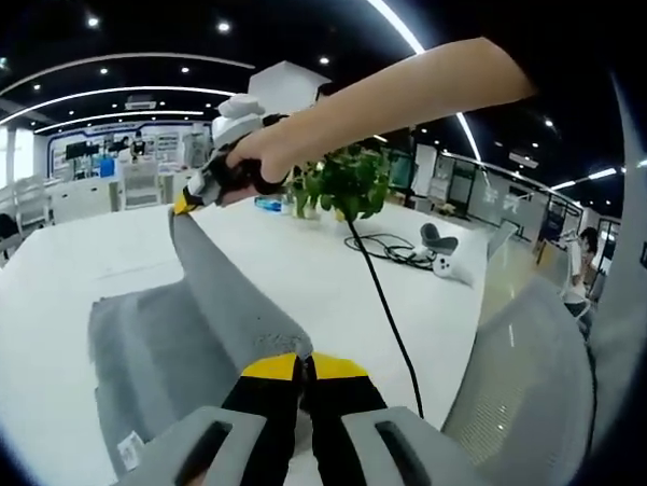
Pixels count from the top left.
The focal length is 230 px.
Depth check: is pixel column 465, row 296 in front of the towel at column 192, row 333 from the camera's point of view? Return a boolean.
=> false
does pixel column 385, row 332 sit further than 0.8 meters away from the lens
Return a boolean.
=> false
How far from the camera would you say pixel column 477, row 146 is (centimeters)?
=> 457.3 centimeters
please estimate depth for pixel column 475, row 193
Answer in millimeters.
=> 5095 millimeters
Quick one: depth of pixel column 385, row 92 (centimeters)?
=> 16.3 centimeters
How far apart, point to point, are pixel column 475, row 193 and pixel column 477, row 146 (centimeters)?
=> 129.7 centimeters
